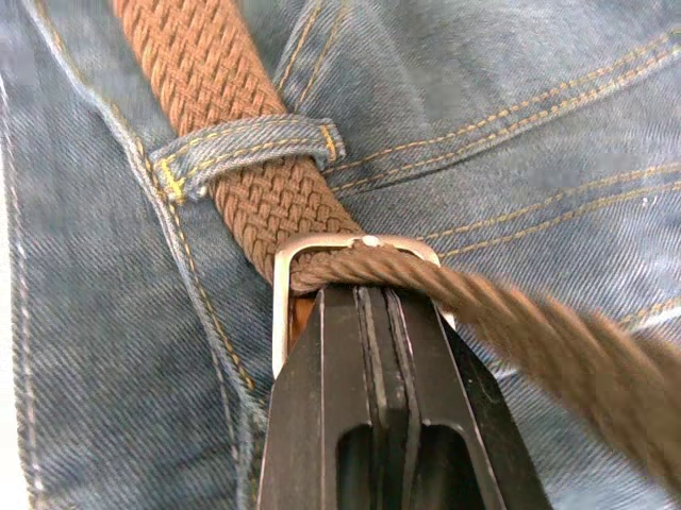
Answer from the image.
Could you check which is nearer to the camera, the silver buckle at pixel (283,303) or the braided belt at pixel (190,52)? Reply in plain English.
For the silver buckle at pixel (283,303) versus the braided belt at pixel (190,52), closer to the camera is the silver buckle.
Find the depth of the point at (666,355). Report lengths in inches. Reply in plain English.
The depth of the point at (666,355) is 2.6 inches.
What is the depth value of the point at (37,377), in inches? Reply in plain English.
In this image, the depth of the point at (37,377) is roughly 3.8 inches.
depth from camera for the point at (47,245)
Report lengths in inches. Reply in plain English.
Looking through the camera, the point at (47,245) is about 4.4 inches away.
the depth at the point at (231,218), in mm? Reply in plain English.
In this image, the depth of the point at (231,218) is roughly 109 millimetres.
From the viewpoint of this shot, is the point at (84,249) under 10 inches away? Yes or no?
Yes.
